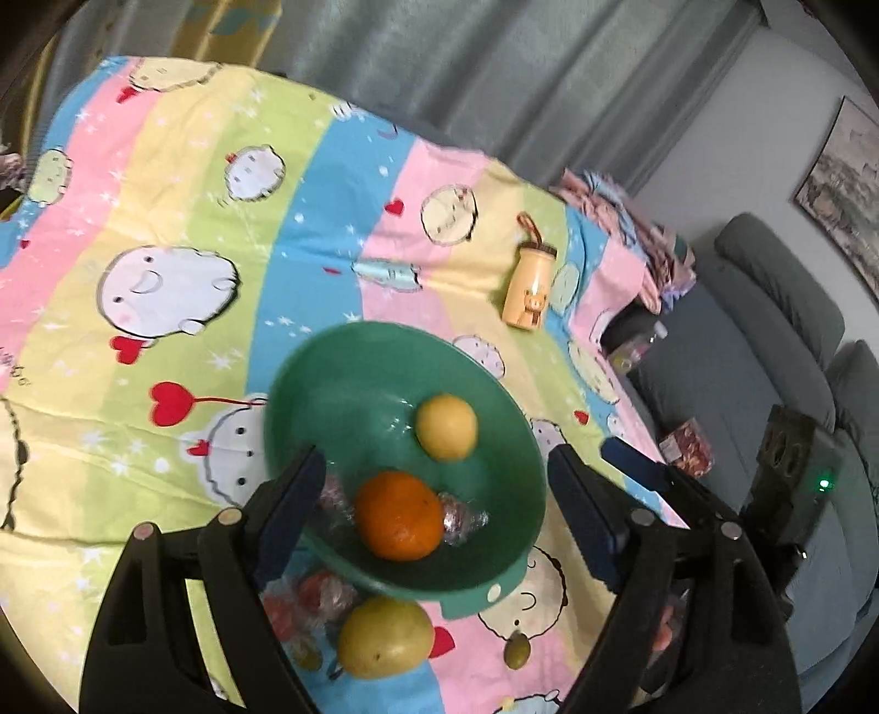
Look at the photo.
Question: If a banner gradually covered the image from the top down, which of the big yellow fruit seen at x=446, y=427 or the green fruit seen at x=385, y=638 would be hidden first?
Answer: the big yellow fruit

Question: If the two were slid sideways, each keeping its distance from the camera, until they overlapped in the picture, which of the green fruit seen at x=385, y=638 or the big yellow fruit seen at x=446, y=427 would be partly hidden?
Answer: the big yellow fruit

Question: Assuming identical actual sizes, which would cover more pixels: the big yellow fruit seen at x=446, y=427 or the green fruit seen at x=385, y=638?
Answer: the green fruit

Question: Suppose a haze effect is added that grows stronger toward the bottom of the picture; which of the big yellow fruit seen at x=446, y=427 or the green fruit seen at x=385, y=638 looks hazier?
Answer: the green fruit

